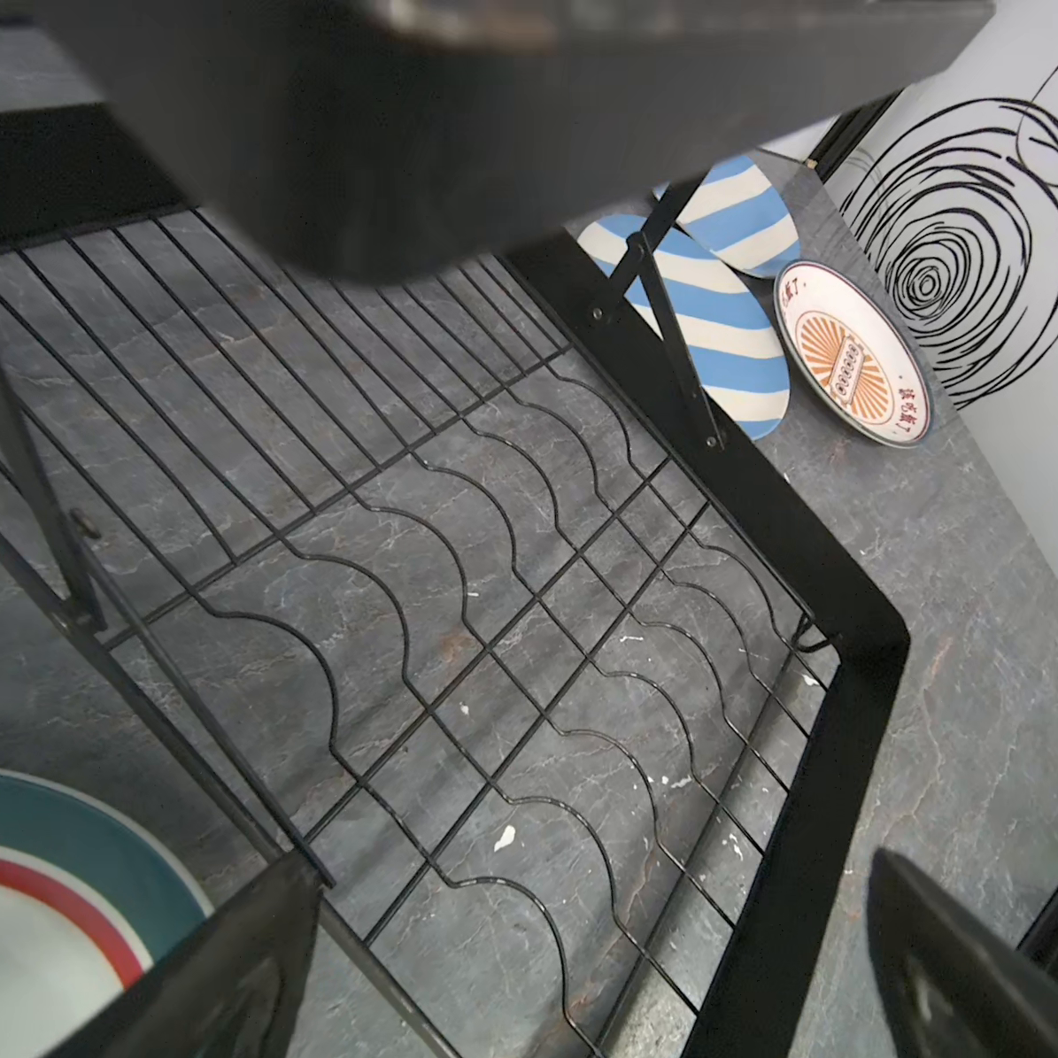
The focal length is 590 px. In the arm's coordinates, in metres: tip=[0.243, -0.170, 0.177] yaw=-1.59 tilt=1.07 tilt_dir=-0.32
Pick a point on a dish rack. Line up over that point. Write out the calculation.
Dish rack: at (478, 617)
Going straight down, the gripper lands at: (383, 886)
Gap right in the image ~ 0.024 m
Gap up in the image ~ 0.104 m
Image right, in the arm's axes = (cos(yaw), sin(yaw)) = (cos(-1.59), sin(-1.59)) = (-0.019, -1.000)
Image up, in the arm's axes = (-sin(yaw), cos(yaw)) = (1.000, -0.019)
Move = gap right * image right + gap up * image up = 0.024 * (-0.019, -1.000) + 0.104 * (1.000, -0.019) = (0.104, -0.026) m
Goal = tip + move = (0.243, -0.170) + (0.104, -0.026) = (0.347, -0.196) m
Distance to move = sqrt(0.104**2 + (-0.026)**2) = 0.107 m
Lined up before moving (within 0.02 m)? 0.107 >= 0.02, so no
